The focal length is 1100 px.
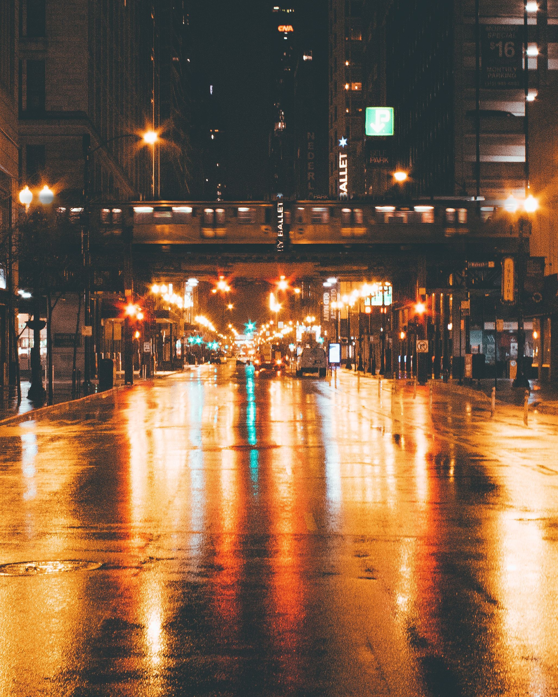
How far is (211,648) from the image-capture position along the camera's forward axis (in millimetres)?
7576

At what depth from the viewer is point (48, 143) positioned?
75189 mm

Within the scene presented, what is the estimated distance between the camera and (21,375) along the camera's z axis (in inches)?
2928

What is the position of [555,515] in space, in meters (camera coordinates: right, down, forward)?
(3.41, 2.06, 13.74)

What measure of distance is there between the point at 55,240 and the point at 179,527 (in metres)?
43.8

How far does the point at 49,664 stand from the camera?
23.6ft

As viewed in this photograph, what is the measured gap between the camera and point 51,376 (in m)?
49.2

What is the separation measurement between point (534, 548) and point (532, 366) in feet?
207

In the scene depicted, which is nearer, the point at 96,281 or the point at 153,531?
the point at 153,531

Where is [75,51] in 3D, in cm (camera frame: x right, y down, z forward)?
(-1424, -2087, 7671)

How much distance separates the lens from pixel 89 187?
2843 inches

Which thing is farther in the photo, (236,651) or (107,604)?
(107,604)

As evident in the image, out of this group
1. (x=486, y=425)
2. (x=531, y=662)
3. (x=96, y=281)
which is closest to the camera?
(x=531, y=662)

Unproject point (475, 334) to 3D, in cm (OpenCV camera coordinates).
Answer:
(1411, -99, 7978)

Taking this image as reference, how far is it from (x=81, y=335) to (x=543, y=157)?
33602mm

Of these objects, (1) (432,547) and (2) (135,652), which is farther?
(1) (432,547)

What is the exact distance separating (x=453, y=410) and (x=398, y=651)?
104 feet

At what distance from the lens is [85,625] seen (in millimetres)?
8249

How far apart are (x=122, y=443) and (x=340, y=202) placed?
53.9m

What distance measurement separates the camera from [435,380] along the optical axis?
237 feet

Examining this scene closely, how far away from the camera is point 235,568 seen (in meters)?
10.5

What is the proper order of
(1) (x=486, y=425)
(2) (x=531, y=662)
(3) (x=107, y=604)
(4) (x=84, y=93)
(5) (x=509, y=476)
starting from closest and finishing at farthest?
(2) (x=531, y=662), (3) (x=107, y=604), (5) (x=509, y=476), (1) (x=486, y=425), (4) (x=84, y=93)

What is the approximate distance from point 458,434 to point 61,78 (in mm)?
56517
